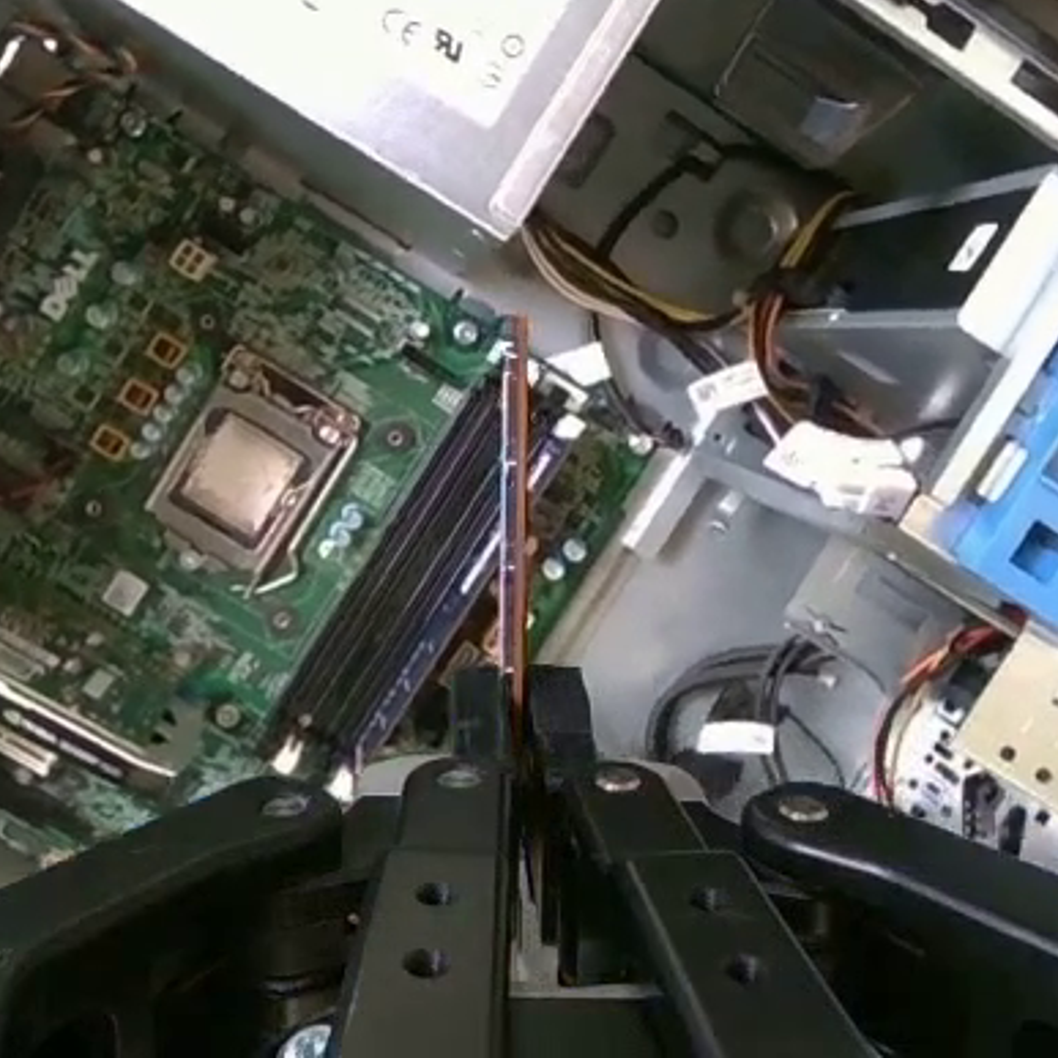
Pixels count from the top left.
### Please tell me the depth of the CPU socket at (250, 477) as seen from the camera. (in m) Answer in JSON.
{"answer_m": 0.368}

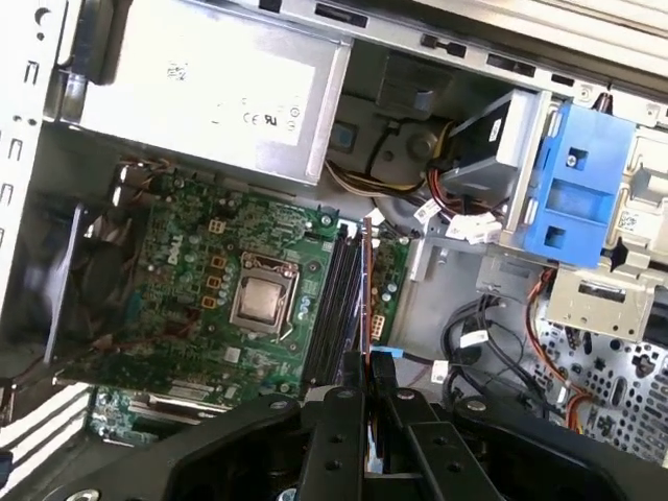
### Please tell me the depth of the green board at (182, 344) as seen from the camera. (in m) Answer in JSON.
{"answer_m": 0.371}

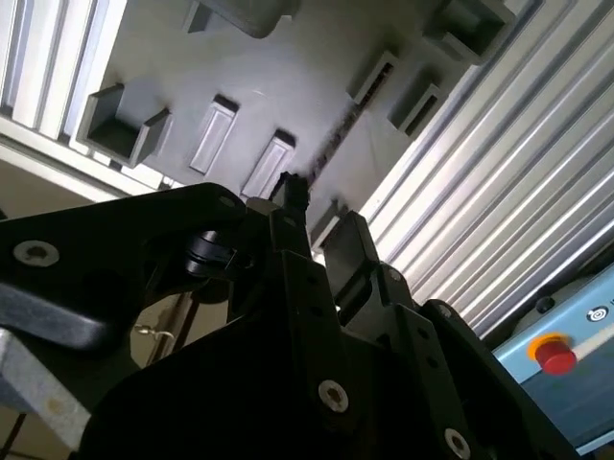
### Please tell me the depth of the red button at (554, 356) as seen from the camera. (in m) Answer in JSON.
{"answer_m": 0.316}

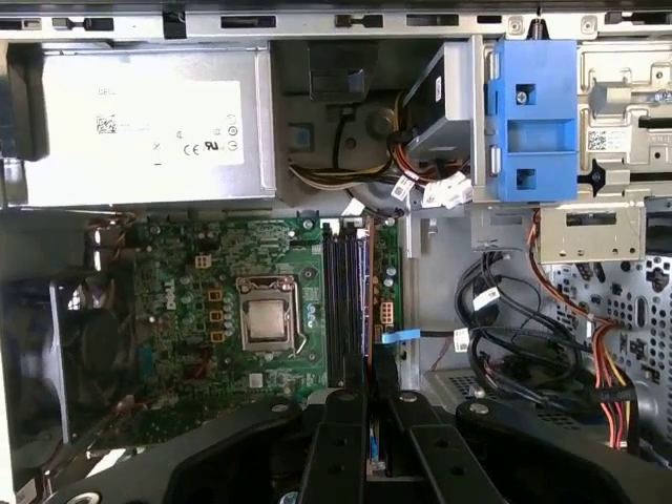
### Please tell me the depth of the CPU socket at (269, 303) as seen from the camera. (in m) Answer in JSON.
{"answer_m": 0.364}

